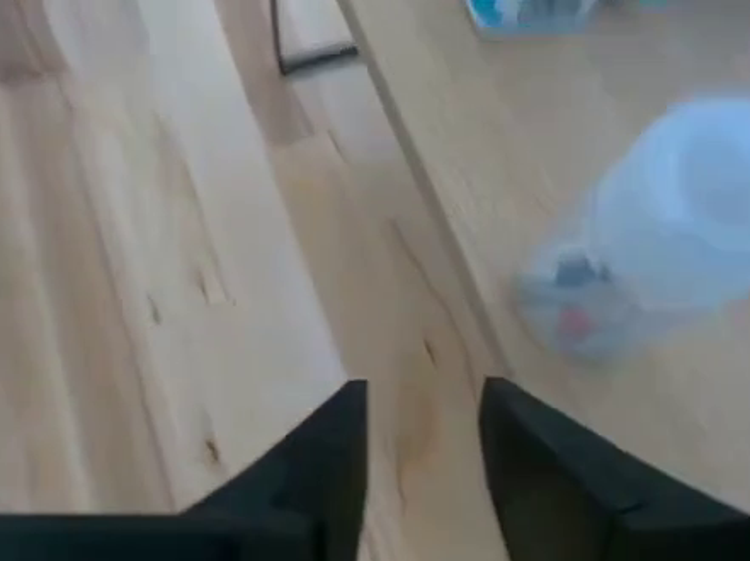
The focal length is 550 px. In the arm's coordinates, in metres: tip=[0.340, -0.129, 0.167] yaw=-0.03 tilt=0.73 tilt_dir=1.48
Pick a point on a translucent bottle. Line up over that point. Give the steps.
Translucent bottle: at (691, 215)
Where the gripper would land: (372, 473)
Error right in the image ≈ 0.045 m
Error up in the image ≈ 0.029 m
Image right, in the arm's axes = (cos(yaw), sin(yaw)) = (cos(-0.03), sin(-0.03)) = (1.000, -0.030)
Image up, in the arm's axes = (-sin(yaw), cos(yaw)) = (0.030, 1.000)
Move = error right × image right + error up × image up = 0.045 × (1.000, -0.030) + 0.029 × (0.030, 1.000) = (0.046, 0.028) m
New position = tip + move = (0.340, -0.129) + (0.046, 0.028) = (0.386, -0.101) m
Length of the move = √(0.046² + 0.028²) = 0.054 m
Already lined up (within 0.02 m)? 0.054 ≥ 0.02, so no
